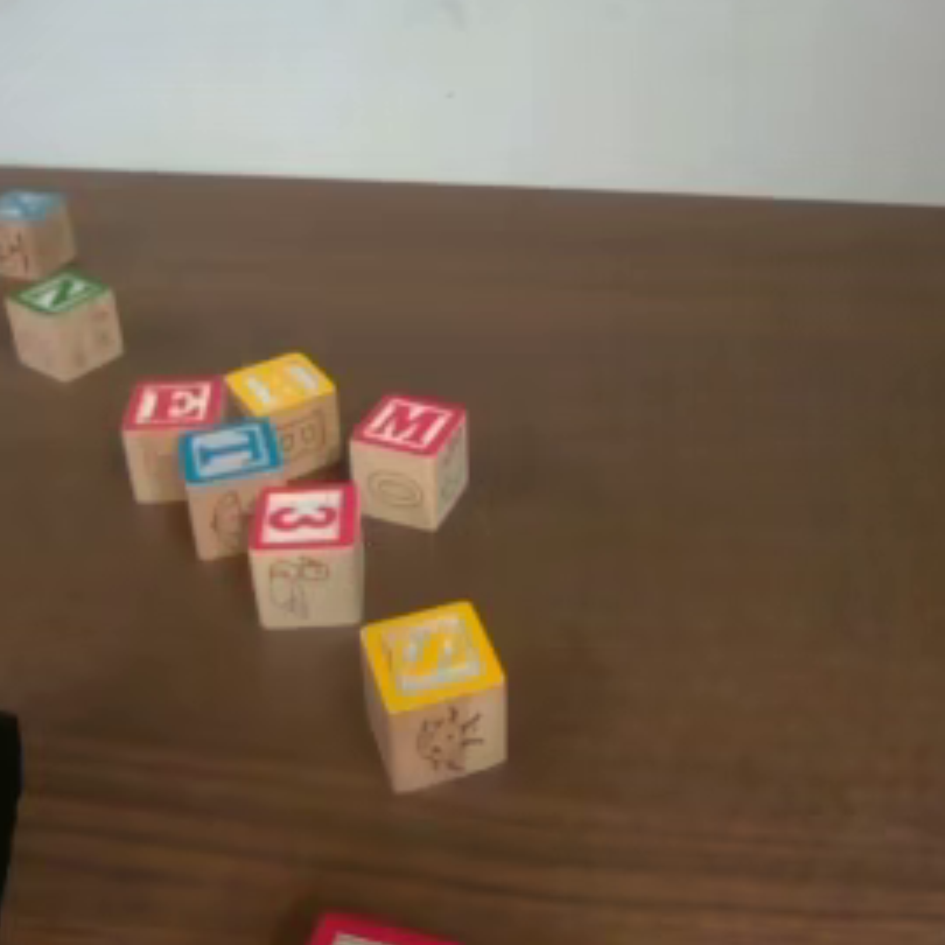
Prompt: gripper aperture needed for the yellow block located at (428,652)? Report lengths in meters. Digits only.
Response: 0.030

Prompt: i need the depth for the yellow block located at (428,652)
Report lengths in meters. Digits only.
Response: 0.289

